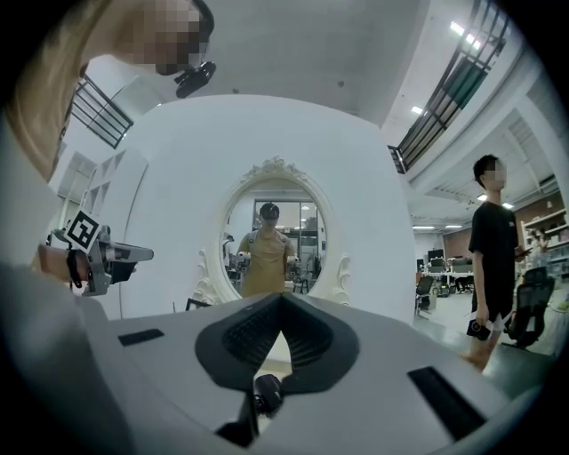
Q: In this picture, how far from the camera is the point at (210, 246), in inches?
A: 21.0 inches
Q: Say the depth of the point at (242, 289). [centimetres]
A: 53.0 centimetres
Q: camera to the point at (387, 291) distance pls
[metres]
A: 0.441 metres
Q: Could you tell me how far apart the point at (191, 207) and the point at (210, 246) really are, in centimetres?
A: 23.7 centimetres
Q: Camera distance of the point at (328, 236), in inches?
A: 20.5 inches
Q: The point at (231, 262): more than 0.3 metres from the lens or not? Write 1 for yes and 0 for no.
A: 1
